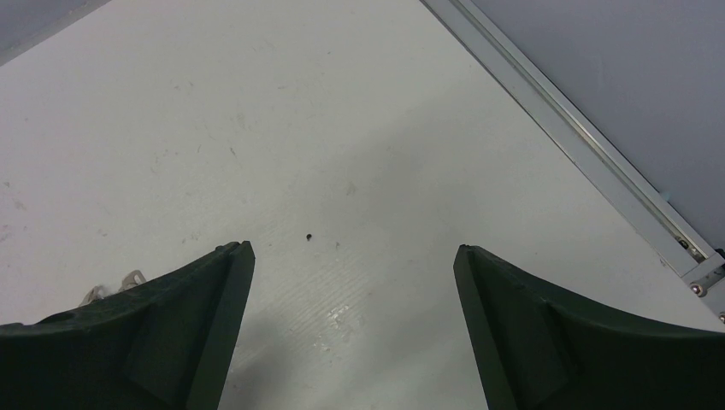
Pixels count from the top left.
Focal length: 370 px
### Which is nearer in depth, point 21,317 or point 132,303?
point 132,303

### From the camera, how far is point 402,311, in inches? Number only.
12.6

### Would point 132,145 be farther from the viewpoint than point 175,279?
yep

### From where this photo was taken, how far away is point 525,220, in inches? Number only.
12.9

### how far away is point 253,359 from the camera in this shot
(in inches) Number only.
12.7

